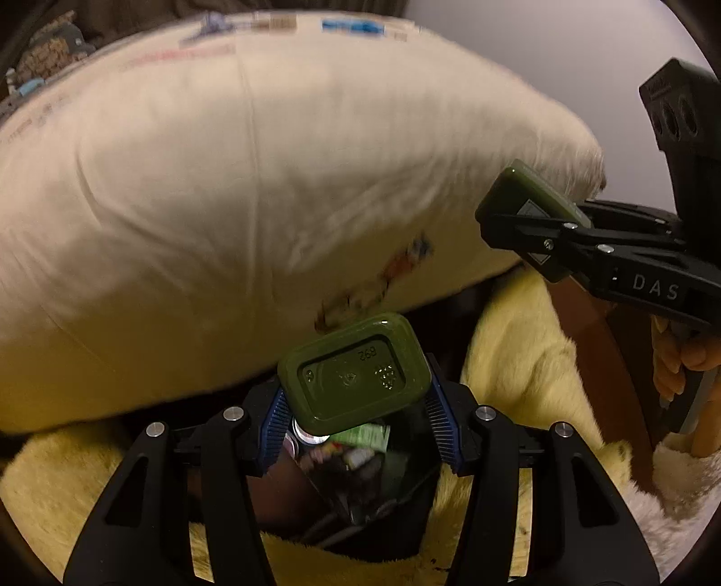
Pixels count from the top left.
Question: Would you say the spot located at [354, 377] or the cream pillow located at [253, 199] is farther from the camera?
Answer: the cream pillow

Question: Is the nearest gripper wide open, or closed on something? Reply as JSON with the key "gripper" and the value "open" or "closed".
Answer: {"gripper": "closed"}

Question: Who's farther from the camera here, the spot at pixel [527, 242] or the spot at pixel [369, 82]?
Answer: the spot at pixel [369, 82]

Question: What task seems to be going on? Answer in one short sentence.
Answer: Two grippers are each handling a small dark green object, perhaps to move or put them away.

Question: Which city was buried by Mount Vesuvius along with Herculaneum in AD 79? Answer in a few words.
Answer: Pompeii

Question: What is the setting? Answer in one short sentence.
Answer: It is an indoor spot with a large cream cushion-like item and fluffy yellow fabric.

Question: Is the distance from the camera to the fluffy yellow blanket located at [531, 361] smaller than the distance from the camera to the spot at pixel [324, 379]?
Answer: no

